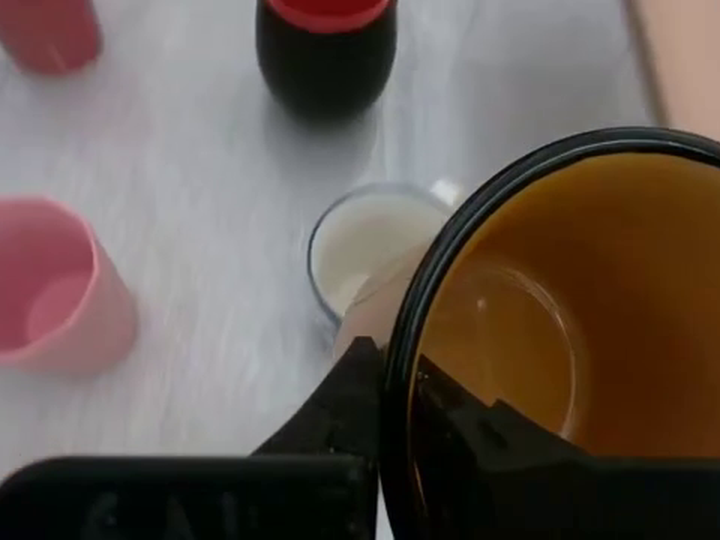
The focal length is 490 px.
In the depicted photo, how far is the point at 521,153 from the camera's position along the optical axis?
421mm

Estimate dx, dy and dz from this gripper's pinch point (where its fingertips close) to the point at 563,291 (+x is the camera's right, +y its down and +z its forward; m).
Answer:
(0.059, -0.012, 0.046)

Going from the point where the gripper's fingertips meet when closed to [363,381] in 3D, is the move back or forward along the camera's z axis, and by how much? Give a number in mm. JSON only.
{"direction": "back", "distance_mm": 28}

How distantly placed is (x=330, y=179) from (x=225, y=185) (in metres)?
0.082

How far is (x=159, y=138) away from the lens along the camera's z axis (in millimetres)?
381

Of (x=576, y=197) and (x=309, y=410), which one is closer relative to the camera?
(x=309, y=410)

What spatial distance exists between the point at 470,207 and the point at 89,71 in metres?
0.422

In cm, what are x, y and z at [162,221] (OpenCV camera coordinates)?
(-14.7, -3.6, 35.5)

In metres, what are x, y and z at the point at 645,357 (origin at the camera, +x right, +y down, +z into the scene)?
(0.082, 0.025, 0.144)

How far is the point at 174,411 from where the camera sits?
0.306 metres

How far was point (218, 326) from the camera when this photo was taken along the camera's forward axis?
0.331 meters

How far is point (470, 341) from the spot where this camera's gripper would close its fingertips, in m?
0.054

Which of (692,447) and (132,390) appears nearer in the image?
(692,447)

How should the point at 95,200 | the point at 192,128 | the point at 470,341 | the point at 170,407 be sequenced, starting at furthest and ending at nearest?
1. the point at 192,128
2. the point at 95,200
3. the point at 170,407
4. the point at 470,341

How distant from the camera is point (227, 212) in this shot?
36.5 centimetres

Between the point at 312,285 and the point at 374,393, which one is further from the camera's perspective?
the point at 312,285

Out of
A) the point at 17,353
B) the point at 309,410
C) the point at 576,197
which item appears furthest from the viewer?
the point at 17,353

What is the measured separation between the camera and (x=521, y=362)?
0.515 feet

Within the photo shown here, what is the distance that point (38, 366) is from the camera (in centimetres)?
23.9

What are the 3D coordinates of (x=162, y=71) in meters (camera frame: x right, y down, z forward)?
(-0.169, -0.170, 0.407)

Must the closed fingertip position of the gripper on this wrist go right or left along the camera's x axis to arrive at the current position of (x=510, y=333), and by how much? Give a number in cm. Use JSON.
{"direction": "right", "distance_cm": 4.3}

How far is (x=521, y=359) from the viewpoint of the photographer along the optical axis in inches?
6.18

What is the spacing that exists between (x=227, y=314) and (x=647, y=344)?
0.851 feet

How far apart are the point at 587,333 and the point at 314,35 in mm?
244

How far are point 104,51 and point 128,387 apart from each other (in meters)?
0.292

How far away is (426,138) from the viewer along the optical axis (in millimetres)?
414

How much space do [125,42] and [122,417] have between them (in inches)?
12.55
